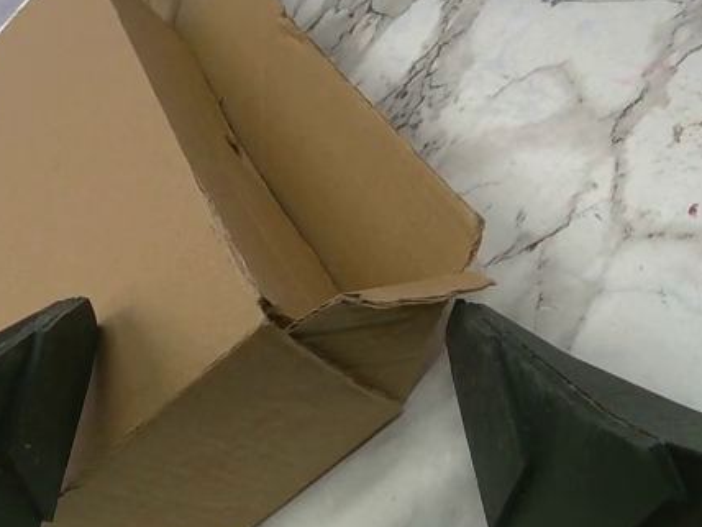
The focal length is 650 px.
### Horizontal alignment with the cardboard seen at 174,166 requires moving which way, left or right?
left

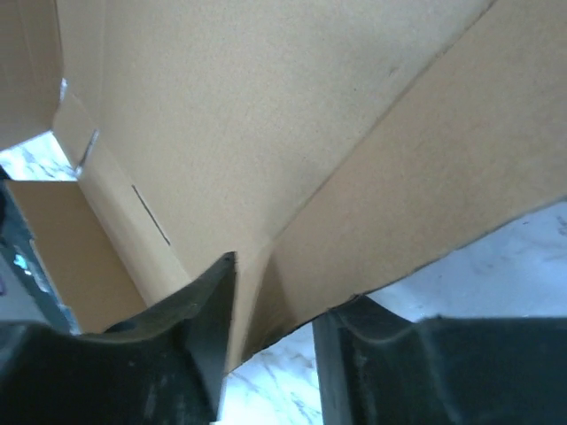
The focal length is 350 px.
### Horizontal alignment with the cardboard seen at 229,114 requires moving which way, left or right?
left

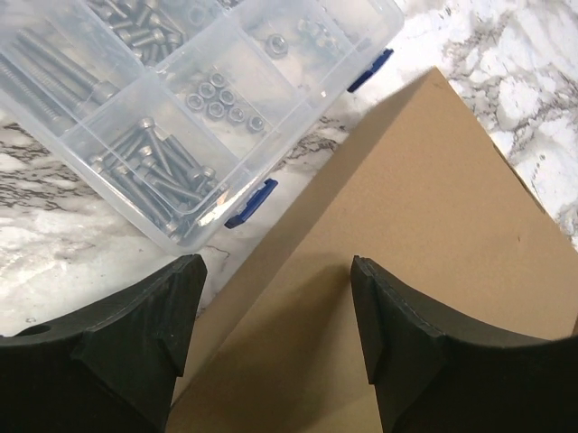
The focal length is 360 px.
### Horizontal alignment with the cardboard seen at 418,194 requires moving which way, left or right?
right

